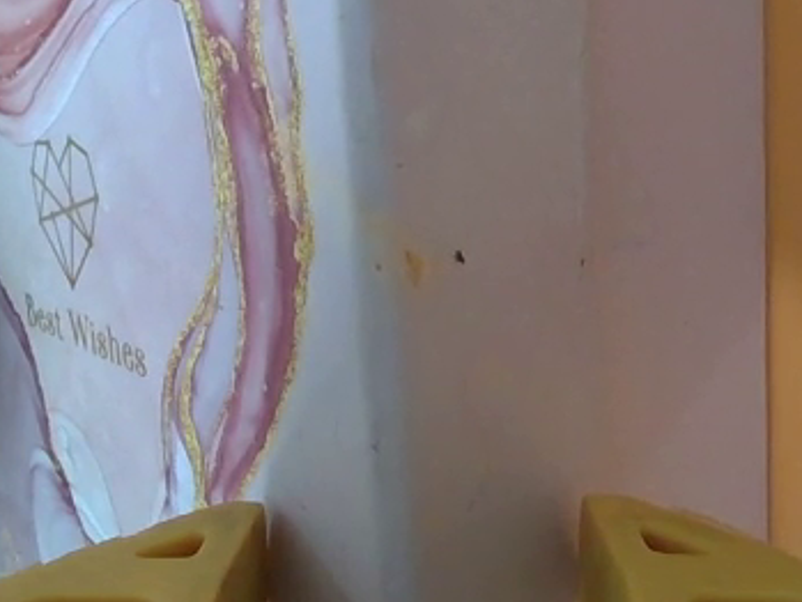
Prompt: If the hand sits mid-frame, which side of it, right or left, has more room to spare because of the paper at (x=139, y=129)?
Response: right

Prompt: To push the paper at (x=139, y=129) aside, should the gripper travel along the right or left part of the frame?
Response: left

